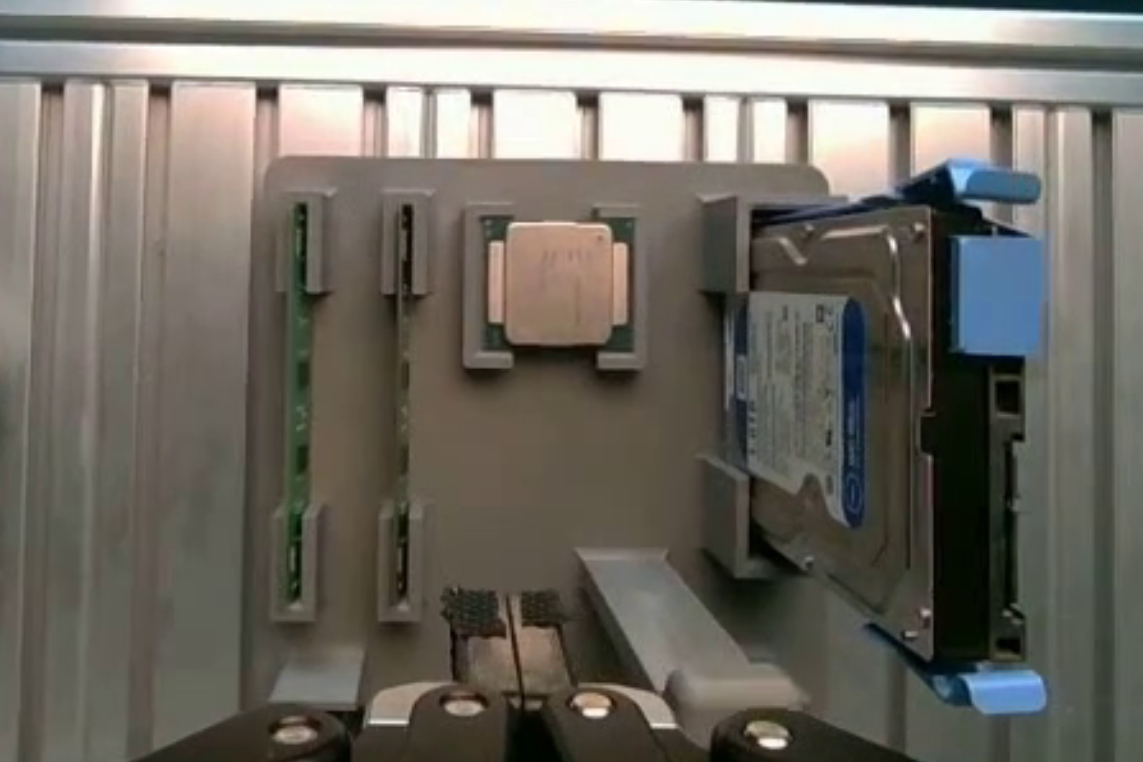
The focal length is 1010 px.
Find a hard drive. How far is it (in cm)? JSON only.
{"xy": [878, 392], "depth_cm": 24.3}
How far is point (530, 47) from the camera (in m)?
0.382
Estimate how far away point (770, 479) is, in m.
0.315
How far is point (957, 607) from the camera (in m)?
0.220
